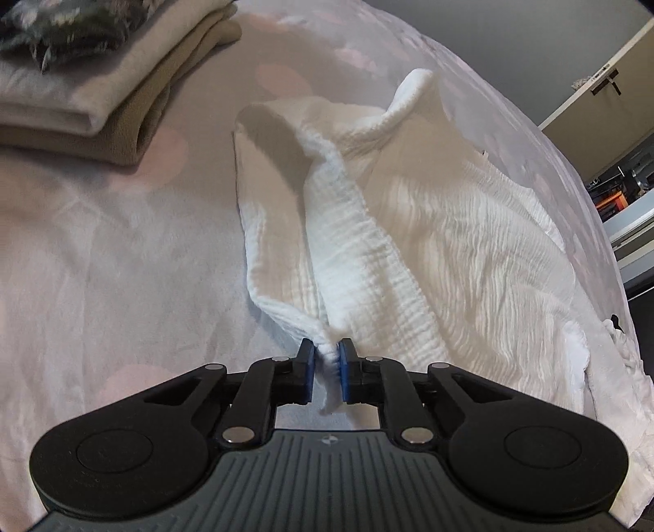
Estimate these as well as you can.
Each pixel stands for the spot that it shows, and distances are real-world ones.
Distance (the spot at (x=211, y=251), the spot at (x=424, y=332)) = 140 mm
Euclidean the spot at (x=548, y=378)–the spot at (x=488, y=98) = 728 mm
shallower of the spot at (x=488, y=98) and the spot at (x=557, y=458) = The spot at (x=557, y=458)
